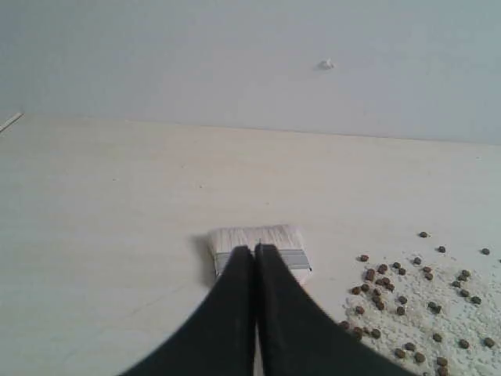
gripper pushed 20 cm where it points... still short of the brush? Yes or no? Answer: yes
How far left/right must the TCP travel to sit in line with the brush in cm? Answer: right 3.8
